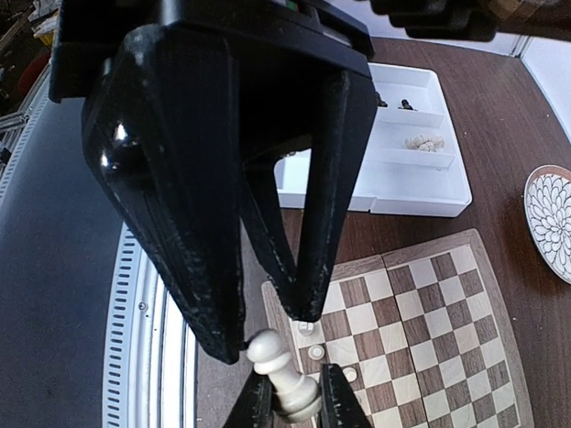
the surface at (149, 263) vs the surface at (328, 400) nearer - the surface at (328, 400)
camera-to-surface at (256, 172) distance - 4.7 inches
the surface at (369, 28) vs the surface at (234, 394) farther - the surface at (369, 28)
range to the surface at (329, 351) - 12.1 inches
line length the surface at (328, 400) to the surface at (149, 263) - 14.3 inches
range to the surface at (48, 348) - 12.8 inches
